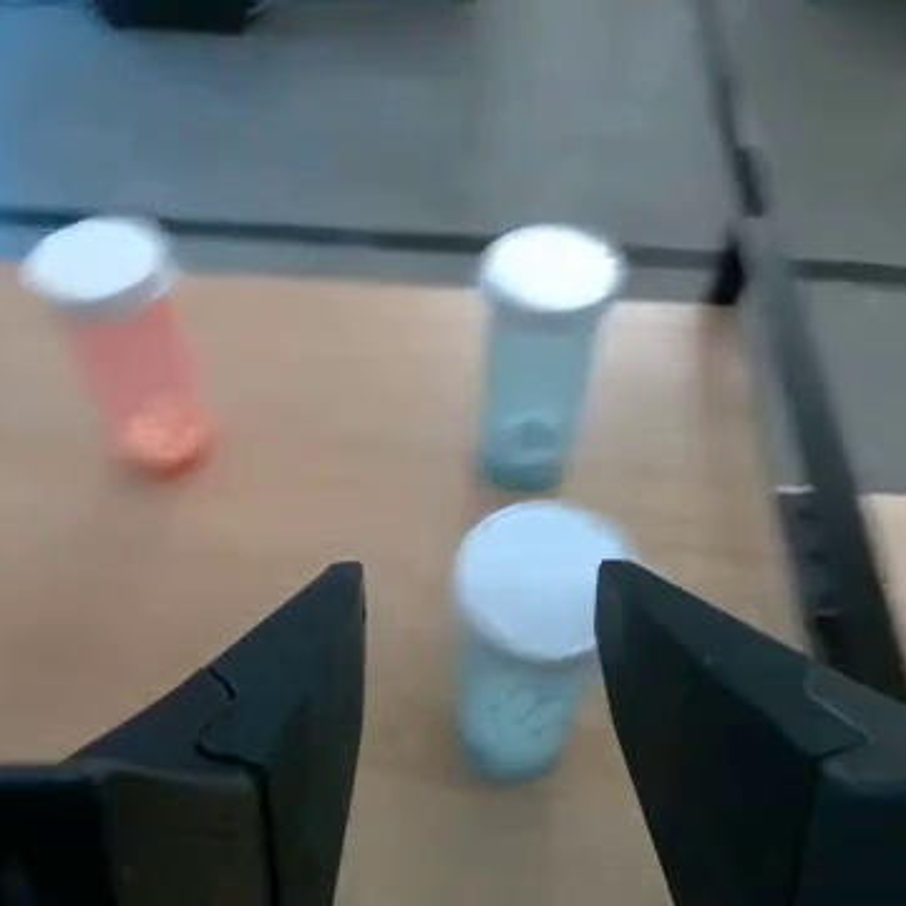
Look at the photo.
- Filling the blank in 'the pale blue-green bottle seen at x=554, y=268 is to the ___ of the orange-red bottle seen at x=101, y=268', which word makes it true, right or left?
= right
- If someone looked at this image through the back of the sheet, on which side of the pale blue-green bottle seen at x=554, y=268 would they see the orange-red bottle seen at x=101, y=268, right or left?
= right
